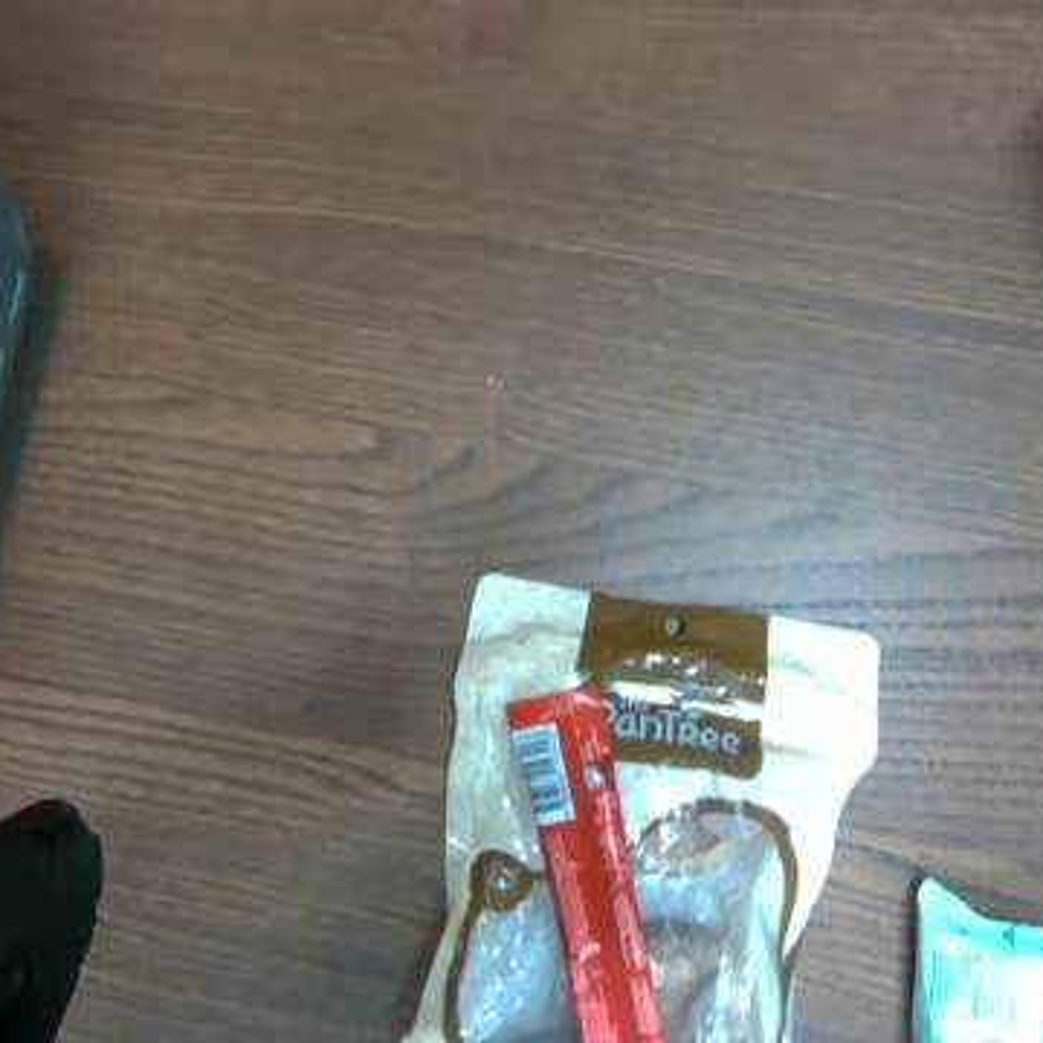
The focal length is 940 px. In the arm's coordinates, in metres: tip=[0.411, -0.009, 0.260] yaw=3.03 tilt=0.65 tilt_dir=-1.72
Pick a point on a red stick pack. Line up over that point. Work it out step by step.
Red stick pack: pixel (560, 722)
Going straight down, the gripper lands at: (556, 756)
Offset right in the picture ≈ 0.002 m
Offset up in the picture ≈ 0.011 m
Picture right, in the arm's axes = (cos(yaw), sin(yaw)) = (cos(3.03), sin(3.03)) = (-0.994, 0.111)
Picture up, in the arm's axes = (-sin(yaw), cos(yaw)) = (-0.111, -0.994)
Move = offset right * picture right + offset up * picture up = 0.002 * (-0.994, 0.111) + 0.011 * (-0.111, -0.994) = (-0.003, -0.011) m
New position = tip + move = (0.411, -0.009) + (-0.003, -0.011) = (0.408, -0.020) m
Length of the move = sqrt((-0.003)^2 + (-0.011)^2) = 0.011 m
Lined up already (within 0.02 m)? 0.011 < 0.02, so yes
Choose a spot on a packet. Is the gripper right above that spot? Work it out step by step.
Packet: pixel (740, 690)
Going straight down, the gripper lands at: (556, 756)
Offset right in the picture ≈ 0.067 m
Offset up in the picture ≈ 0.023 m
Picture right, in the arm's axes = (cos(yaw), sin(yaw)) = (cos(3.03), sin(3.03)) = (-0.994, 0.111)
Picture up, in the arm's axes = (-sin(yaw), cos(yaw)) = (-0.111, -0.994)
Move = offset right * picture right + offset up * picture up = 0.067 * (-0.994, 0.111) + 0.023 * (-0.111, -0.994) = (-0.069, -0.015) m
New position = tip + move = (0.411, -0.009) + (-0.069, -0.015) = (0.342, -0.024) m
Length of the move = sqrt((-0.069)^2 + (-0.015)^2) = 0.071 m
Lined up (within 0.02 m)? 0.071 >= 0.02, so no
